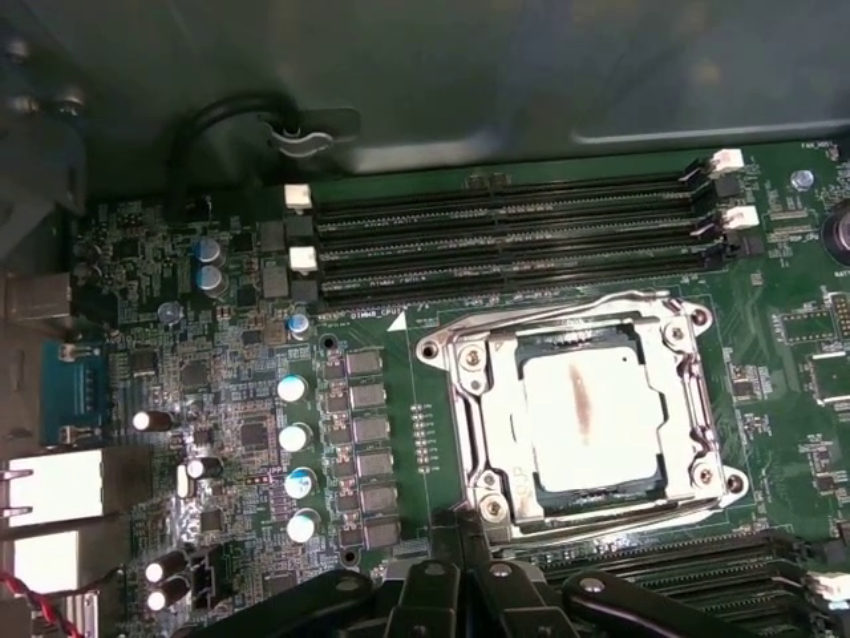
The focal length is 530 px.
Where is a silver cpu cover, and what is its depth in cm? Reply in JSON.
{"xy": [589, 437], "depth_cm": 16.4}
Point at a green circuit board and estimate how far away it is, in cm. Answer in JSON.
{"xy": [777, 339], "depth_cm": 18.2}
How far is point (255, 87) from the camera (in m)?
0.137
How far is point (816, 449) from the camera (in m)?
0.176
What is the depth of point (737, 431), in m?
0.175
